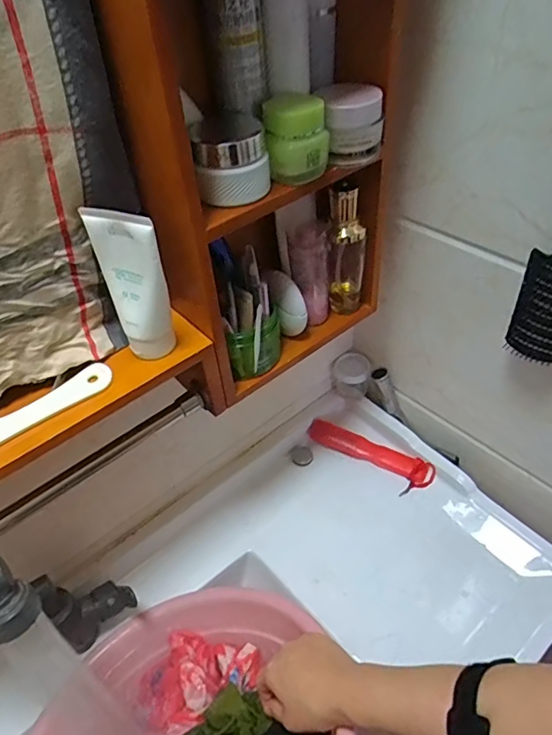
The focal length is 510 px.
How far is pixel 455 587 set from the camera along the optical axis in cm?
70.4

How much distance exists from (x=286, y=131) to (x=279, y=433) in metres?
0.528

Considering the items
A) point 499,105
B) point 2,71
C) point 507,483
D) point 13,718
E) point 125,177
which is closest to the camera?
point 2,71

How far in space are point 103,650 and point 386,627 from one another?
37.0 cm

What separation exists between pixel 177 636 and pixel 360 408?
45.6cm

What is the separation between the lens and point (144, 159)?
0.404 meters

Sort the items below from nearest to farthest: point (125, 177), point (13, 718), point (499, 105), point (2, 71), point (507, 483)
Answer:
point (2, 71)
point (125, 177)
point (499, 105)
point (13, 718)
point (507, 483)

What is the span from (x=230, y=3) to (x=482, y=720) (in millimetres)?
574

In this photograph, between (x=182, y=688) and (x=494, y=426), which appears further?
(x=494, y=426)

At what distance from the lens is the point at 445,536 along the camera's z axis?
744 mm

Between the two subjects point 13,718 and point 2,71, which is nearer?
point 2,71

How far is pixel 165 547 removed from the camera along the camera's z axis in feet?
2.420

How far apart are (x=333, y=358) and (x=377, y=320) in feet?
0.403

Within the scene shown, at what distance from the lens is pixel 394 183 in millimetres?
638

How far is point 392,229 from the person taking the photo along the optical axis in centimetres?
67.2

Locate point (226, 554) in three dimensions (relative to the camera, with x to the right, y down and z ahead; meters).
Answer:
(-0.073, 0.275, 0.753)

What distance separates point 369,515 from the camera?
0.792 m

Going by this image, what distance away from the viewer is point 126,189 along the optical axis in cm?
42.8

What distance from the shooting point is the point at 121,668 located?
660mm

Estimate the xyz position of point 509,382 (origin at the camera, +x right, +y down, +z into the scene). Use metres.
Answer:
(0.304, 0.020, 0.665)

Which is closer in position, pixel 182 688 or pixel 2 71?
pixel 2 71

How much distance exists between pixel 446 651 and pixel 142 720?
1.287ft

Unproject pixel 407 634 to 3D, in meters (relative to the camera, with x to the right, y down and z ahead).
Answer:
(0.174, 0.353, 0.676)
